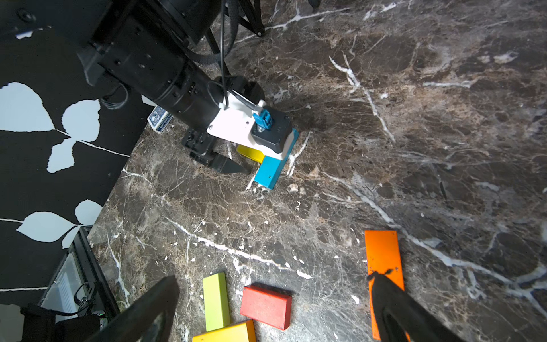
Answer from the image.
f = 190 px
the red-orange block seen at <265, 305> horizontal offset from tool tip: left by 0.8 cm
the orange block seen at <380, 240> horizontal side vs hand: right
the orange block seen at <380, 240> depth along approach from the gripper tips: 8.3 cm
the red-orange block seen at <265, 305> observed depth: 22.5 cm
